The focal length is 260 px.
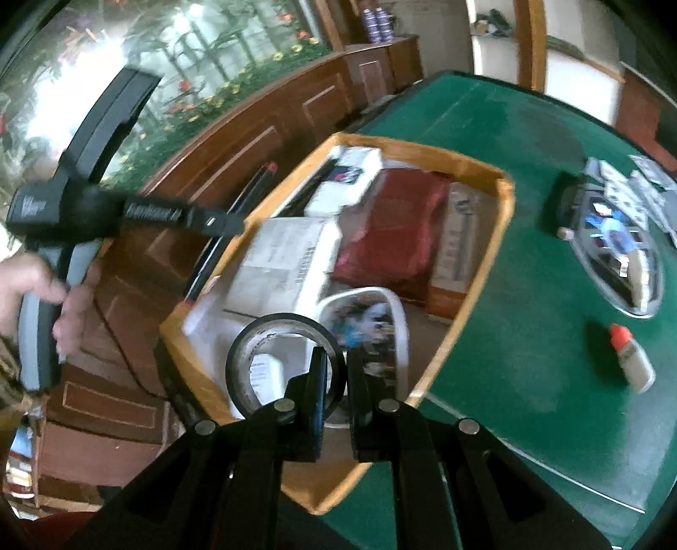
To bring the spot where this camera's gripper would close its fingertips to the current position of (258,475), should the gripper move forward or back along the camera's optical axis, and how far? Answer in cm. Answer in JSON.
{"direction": "back", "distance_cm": 7.9}

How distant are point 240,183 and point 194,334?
2.750 feet

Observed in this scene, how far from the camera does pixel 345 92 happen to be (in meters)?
1.07

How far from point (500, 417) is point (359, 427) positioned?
14.6 centimetres

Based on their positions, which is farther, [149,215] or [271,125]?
[271,125]

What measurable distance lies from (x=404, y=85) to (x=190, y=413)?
1680 mm

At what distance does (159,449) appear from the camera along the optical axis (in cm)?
92.1

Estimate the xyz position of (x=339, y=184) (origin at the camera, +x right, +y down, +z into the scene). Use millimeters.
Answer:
(4, -103, 251)

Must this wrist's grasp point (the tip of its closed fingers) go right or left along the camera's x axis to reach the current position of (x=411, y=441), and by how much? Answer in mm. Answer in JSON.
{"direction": "right", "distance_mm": 20}

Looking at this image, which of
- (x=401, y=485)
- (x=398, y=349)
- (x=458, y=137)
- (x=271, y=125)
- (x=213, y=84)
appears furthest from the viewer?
(x=271, y=125)

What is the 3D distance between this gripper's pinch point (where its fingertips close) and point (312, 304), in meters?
0.07

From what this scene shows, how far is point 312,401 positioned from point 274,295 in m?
0.12

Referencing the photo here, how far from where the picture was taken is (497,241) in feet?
0.55

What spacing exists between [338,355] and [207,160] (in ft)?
2.99

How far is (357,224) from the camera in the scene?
0.777 ft

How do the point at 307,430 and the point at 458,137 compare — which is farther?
the point at 458,137

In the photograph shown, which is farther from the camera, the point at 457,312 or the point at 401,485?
the point at 457,312

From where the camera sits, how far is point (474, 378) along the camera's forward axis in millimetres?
169

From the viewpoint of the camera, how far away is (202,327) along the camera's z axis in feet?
0.83

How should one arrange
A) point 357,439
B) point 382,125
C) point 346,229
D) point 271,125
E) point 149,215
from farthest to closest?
point 271,125
point 382,125
point 346,229
point 149,215
point 357,439

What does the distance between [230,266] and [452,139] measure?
1.122 feet

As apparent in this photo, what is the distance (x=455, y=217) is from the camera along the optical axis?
21.5cm

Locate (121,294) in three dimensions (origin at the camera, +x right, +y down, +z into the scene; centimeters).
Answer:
(-77.1, 2.9, 70.5)

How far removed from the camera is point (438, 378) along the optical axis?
17.8 centimetres

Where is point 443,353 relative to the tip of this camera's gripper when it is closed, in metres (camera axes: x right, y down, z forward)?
(0.064, 0.004, 0.015)

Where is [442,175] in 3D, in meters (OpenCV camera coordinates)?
(0.114, -0.118, 0.244)

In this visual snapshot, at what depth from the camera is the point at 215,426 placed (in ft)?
0.22
